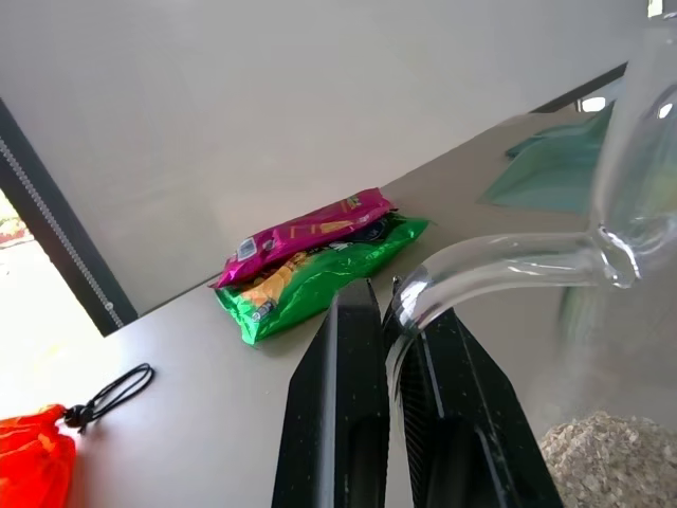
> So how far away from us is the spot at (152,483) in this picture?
243 millimeters
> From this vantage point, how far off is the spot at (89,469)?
266 millimeters
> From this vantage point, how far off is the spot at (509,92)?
884 millimeters
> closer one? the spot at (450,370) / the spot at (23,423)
The spot at (450,370)
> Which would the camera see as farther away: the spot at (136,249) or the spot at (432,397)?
The spot at (136,249)
